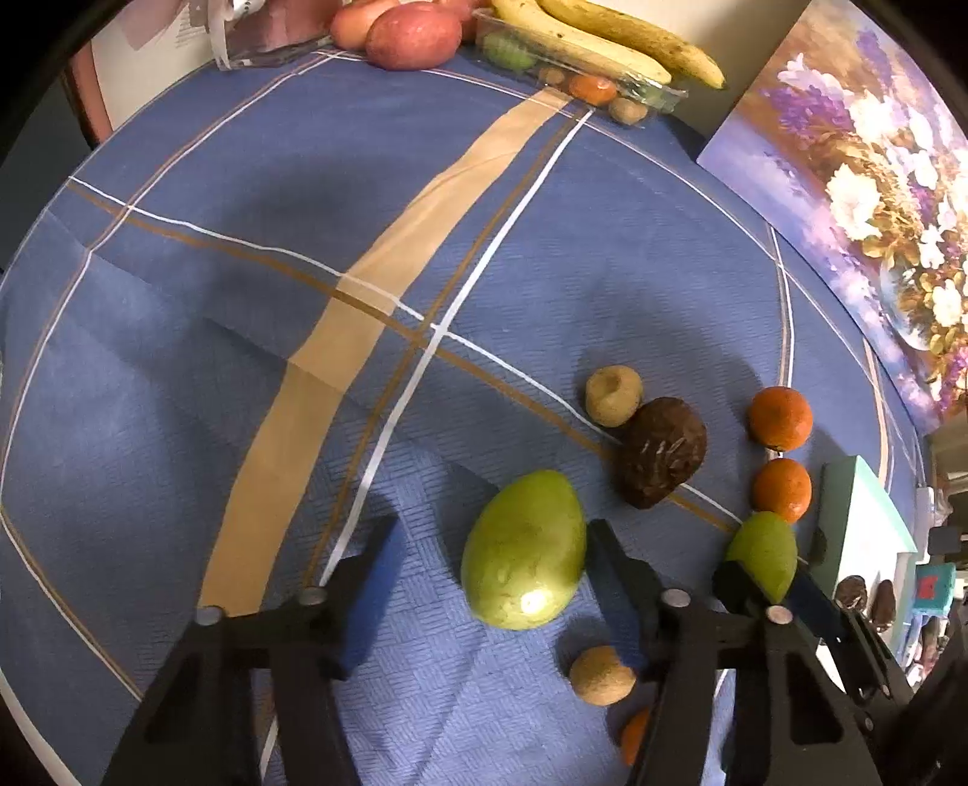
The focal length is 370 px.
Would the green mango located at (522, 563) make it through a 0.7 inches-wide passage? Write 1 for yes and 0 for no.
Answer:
0
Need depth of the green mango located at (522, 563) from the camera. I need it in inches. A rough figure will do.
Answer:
4
